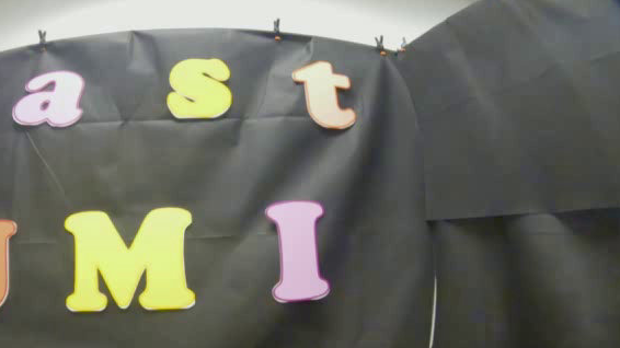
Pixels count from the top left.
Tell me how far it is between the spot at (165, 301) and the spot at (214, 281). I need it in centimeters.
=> 13.3 centimetres
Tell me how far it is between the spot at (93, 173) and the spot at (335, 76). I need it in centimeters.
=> 81.2 centimetres
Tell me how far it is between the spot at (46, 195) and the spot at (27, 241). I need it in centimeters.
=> 14.9 centimetres
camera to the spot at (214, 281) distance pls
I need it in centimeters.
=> 78.1 centimetres
